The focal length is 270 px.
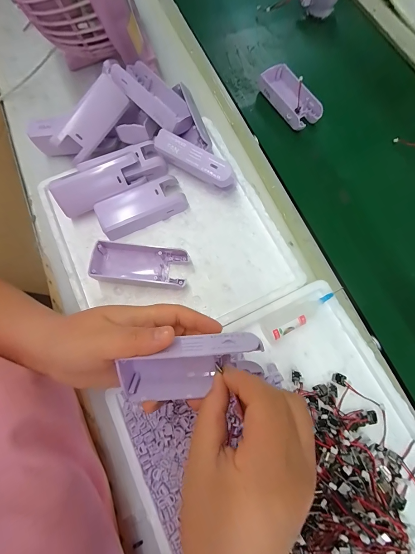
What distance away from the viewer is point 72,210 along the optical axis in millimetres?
333

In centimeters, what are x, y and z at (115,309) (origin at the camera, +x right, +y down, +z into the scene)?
(-7.2, 2.6, 21.5)

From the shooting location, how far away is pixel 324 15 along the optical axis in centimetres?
48.7

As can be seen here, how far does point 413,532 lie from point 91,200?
1.551ft

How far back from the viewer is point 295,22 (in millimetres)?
497

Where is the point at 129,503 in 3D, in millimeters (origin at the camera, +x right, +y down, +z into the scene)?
(-79, 229, 275)

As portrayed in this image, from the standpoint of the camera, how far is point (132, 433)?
27.8cm

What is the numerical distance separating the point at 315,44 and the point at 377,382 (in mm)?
562

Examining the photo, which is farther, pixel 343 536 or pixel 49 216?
pixel 49 216

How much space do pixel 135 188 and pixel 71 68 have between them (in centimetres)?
27.3

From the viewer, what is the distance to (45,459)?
0.200 meters

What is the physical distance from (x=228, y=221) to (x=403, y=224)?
338 millimetres

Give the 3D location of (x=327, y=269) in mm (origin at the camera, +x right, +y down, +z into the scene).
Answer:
(153, -10, 349)

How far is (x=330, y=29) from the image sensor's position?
1.594 ft

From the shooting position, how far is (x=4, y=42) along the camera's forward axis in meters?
0.458

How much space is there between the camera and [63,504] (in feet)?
0.626

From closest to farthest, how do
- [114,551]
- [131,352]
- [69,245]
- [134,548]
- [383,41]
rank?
1. [131,352]
2. [114,551]
3. [134,548]
4. [69,245]
5. [383,41]

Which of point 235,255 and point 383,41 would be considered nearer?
point 235,255

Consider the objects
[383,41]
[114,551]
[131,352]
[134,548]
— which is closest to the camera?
[131,352]

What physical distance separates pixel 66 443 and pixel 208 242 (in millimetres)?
247

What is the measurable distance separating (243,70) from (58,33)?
276mm

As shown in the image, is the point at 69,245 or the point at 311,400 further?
the point at 69,245

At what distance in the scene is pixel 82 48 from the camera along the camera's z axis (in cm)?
36.4
